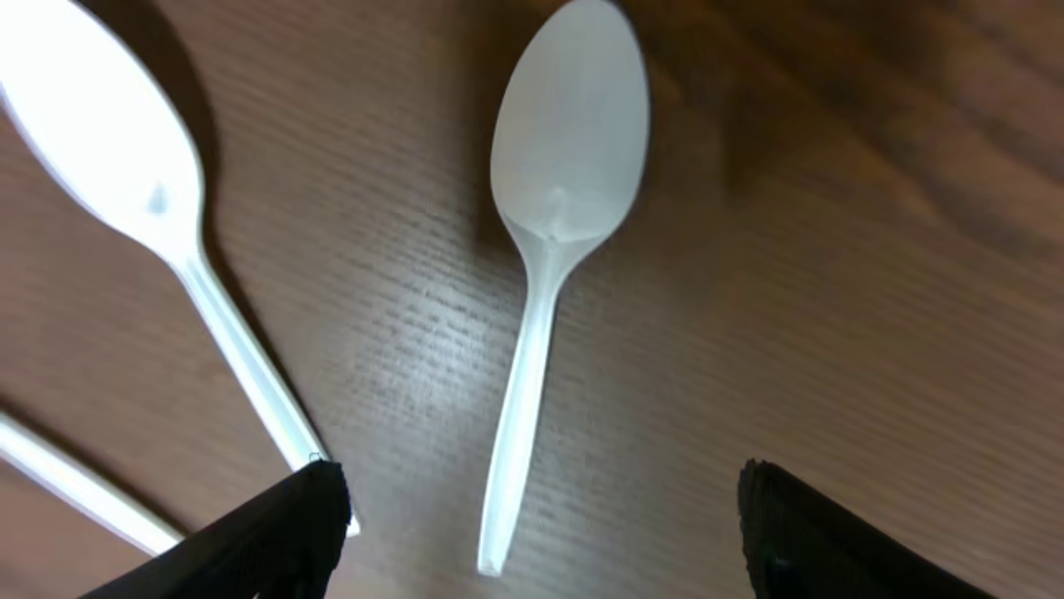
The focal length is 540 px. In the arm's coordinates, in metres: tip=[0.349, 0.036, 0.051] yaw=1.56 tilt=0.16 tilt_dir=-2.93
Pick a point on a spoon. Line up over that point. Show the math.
Spoon: at (574, 113)
Where the gripper would land: (541, 358)
Offset right in the picture ≈ 0.007 m
Offset up in the picture ≈ 0.066 m
Picture right, in the arm's axes = (cos(yaw), sin(yaw)) = (cos(1.56), sin(1.56)) = (0.011, 1.000)
Picture up, in the arm's axes = (-sin(yaw), cos(yaw)) = (-1.000, 0.011)
Move = offset right · picture right + offset up · picture up = 0.007 · (0.011, 1.000) + 0.066 · (-1.000, 0.011) = (-0.066, 0.008) m
Goal = tip + move = (0.349, 0.036) + (-0.066, 0.008) = (0.283, 0.044) m
Distance to move = √((-0.066)² + 0.008²) = 0.066 m
Lined up before moving (within 0.02 m)? 0.066 ≥ 0.02, so no
